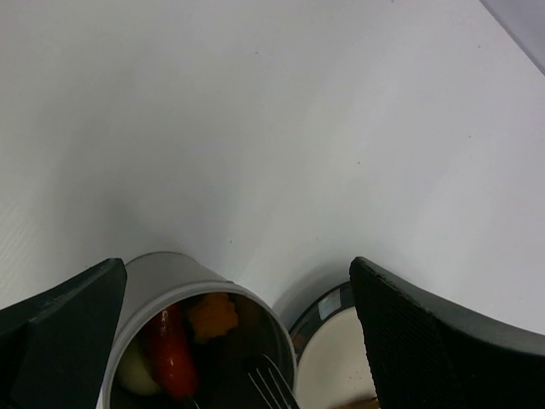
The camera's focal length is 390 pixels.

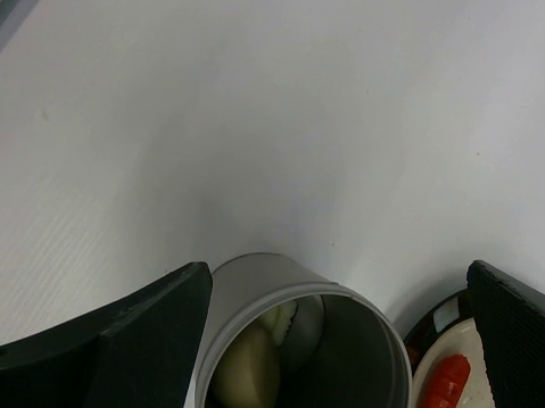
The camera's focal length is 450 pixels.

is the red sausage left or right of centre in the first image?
left
